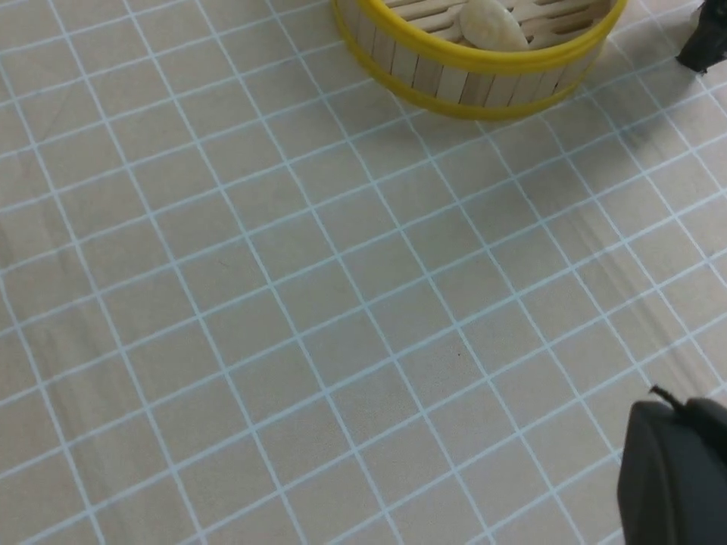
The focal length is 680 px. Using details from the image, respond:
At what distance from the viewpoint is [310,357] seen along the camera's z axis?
43.5cm

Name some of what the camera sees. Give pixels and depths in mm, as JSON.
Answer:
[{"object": "steamer", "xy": [478, 68], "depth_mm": 465}]

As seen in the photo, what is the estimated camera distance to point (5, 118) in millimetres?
476

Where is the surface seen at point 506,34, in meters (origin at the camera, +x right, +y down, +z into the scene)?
(0.101, -0.169, 0.483)

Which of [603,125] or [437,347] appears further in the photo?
[603,125]

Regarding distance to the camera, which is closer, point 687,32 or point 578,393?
point 578,393

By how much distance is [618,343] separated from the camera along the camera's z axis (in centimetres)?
46.3

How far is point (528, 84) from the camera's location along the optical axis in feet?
1.596

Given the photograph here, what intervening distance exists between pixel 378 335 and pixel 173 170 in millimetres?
179

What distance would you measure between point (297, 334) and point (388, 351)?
0.059 metres

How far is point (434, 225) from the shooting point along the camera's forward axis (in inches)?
18.98

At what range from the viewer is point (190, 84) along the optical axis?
1.646ft

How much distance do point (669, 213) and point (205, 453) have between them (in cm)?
37.4

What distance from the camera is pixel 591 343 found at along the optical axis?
460 mm

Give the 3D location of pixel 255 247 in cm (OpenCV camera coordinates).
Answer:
(-7.1, -1.6, 45.9)

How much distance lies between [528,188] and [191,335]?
0.261 metres

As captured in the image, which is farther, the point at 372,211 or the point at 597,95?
the point at 597,95

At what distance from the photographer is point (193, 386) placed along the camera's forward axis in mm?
421
